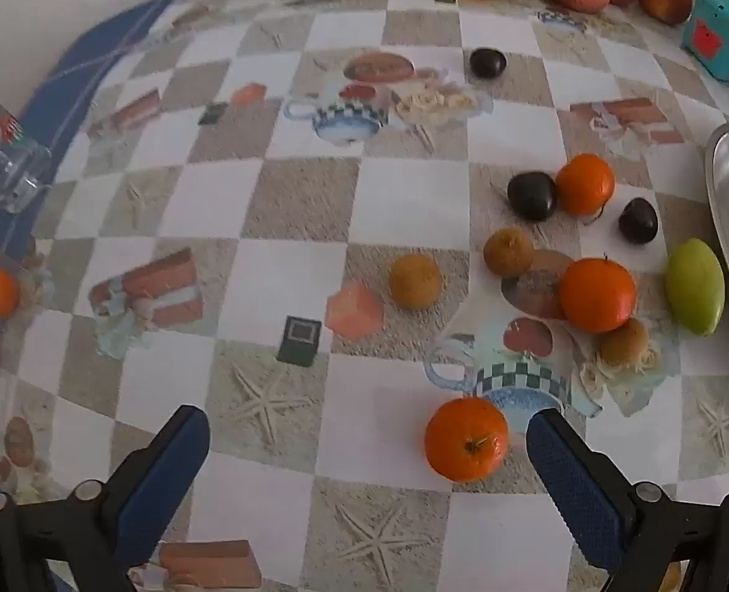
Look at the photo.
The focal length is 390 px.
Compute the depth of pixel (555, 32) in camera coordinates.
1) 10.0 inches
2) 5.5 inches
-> 1
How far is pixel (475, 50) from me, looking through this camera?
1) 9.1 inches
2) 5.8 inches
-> 1
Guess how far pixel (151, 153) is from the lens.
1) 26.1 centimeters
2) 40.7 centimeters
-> 1
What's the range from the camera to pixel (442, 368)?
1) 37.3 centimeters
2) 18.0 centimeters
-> 2
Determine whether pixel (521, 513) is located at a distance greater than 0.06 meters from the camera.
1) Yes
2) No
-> 1
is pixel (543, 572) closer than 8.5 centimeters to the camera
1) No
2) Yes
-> 1
